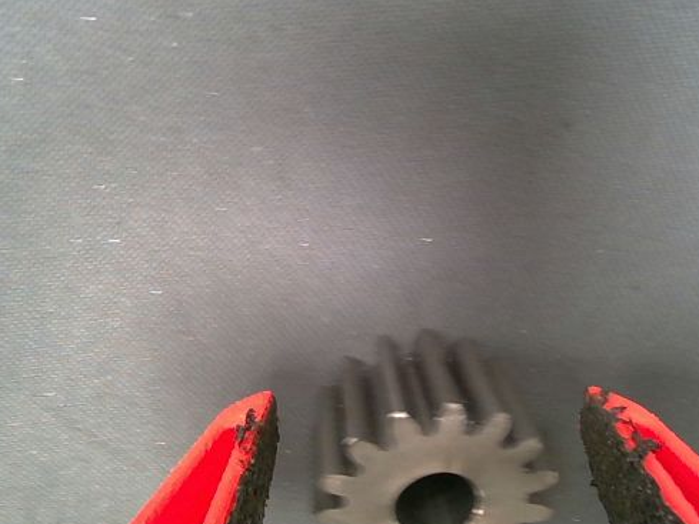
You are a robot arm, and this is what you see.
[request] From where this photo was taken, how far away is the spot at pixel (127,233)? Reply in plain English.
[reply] Somewhere near 10 centimeters.
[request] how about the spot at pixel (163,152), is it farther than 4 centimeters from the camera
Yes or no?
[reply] yes
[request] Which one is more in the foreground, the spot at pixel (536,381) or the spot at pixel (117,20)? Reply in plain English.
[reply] The spot at pixel (117,20), it seems.
